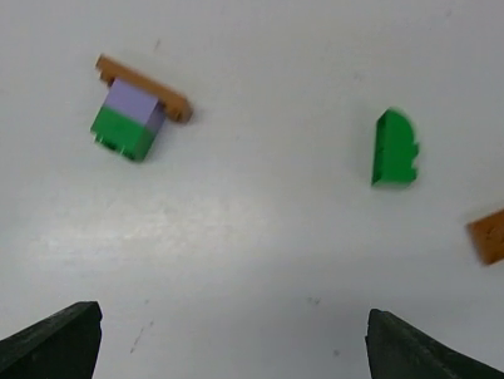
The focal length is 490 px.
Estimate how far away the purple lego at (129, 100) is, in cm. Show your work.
Physical size: about 4.0 cm
Edges: (109, 89), (164, 120)
Size in pixels = sqrt((164 - 109)^2 + (120 - 89)^2) = 63 px
Distance from the camera = focal length * physical size / size in pixels = 490 * 4.0 / 63 = 31.1 cm
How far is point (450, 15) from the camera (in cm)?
34.3
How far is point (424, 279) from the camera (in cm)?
34.7
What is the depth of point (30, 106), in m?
0.349
